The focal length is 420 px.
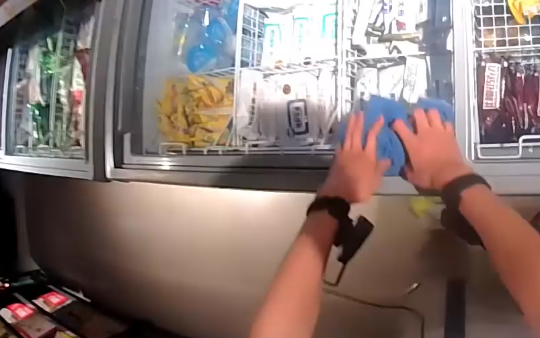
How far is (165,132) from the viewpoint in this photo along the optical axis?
1.189 metres

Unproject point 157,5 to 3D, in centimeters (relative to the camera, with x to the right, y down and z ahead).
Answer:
(-37.1, -46.0, 115.8)

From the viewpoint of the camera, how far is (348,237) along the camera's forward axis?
22.63 inches

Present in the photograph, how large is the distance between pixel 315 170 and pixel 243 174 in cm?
16.7

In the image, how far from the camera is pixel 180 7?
4.020 feet

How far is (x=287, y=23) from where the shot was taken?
1.071 m

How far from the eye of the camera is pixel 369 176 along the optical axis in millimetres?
617

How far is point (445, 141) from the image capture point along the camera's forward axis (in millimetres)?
567

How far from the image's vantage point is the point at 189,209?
6.131 feet

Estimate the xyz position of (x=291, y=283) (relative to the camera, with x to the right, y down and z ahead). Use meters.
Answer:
(0.019, 0.126, 0.455)

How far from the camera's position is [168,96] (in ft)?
3.907

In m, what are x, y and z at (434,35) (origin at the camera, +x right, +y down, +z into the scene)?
(0.347, -0.292, 0.812)

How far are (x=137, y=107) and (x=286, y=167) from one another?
0.500m

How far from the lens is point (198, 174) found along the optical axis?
975mm
